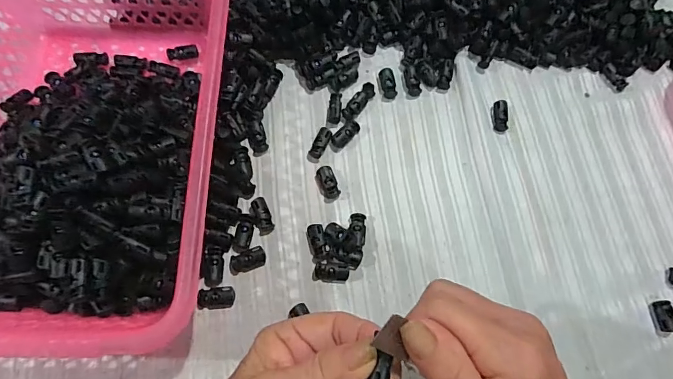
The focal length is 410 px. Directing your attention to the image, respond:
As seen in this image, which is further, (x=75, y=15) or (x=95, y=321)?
(x=75, y=15)

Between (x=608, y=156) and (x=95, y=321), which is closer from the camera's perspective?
(x=95, y=321)

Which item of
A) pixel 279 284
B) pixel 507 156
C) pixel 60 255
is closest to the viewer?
pixel 60 255

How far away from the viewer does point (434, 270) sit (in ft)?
1.100

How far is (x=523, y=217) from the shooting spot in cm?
34.1

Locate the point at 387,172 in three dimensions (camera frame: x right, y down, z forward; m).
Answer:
(0.044, -0.015, 0.360)

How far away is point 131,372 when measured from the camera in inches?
12.07

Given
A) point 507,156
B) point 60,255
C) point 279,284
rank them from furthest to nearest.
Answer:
point 507,156, point 279,284, point 60,255

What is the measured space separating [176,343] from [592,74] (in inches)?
17.00

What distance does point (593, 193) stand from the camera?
0.354 meters

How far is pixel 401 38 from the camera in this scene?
387mm

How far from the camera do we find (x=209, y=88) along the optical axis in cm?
29.2

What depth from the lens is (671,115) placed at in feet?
1.251

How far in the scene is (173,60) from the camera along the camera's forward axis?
37.6 centimetres

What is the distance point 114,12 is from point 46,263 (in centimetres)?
23.0

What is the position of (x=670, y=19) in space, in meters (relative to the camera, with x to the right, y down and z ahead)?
(0.325, -0.166, 0.404)

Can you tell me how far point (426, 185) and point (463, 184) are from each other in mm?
32

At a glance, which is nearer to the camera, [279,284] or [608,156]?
[279,284]

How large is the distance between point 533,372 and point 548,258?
0.183 m

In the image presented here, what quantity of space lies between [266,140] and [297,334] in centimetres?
18.6

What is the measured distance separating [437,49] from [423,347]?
0.944 feet

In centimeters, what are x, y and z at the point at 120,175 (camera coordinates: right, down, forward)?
(-14.8, -1.0, 28.4)

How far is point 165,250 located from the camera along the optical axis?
11.19 inches
